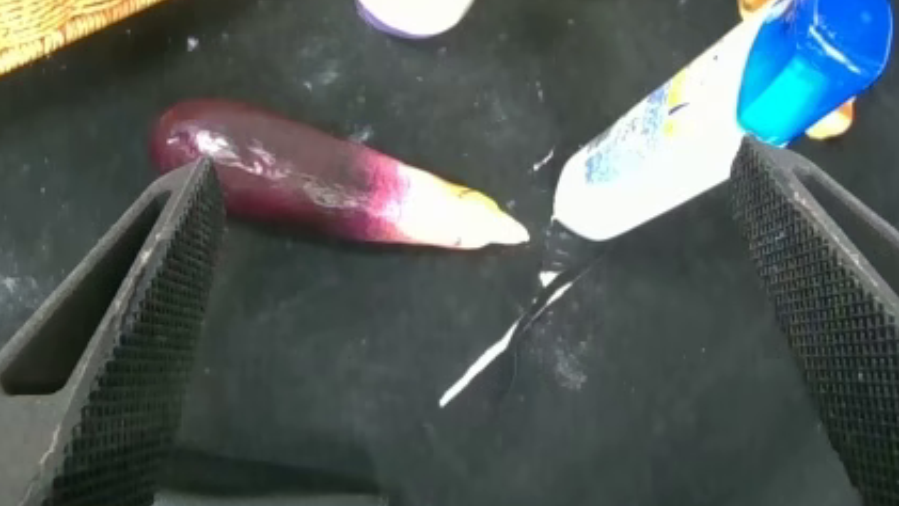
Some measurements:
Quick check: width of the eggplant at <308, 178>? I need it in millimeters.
Looks like 39 millimeters.

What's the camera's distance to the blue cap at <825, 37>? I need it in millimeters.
Depth: 207 millimeters.

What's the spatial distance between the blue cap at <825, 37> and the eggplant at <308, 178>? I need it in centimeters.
Best guess: 18.7 centimeters.

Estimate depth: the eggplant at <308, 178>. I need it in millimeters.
About 279 millimeters.

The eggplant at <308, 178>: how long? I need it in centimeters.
I'd put the eggplant at <308, 178> at 15.1 centimeters.

